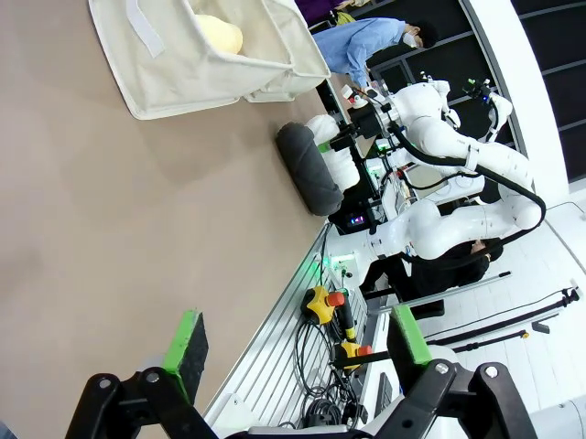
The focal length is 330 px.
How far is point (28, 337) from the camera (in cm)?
19.1
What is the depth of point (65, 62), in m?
0.279
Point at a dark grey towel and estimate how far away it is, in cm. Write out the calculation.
Location: (322, 197)
Edges: (287, 125), (330, 213)
Size in pixels = √((330 - 287)² + (213 - 125)²) = 98 px
True size ≈ 21.0 cm
Distance from the camera = focal length × true size / size in pixels = 330 × 21.0 / 98 = 70.7 cm
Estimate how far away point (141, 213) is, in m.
0.339
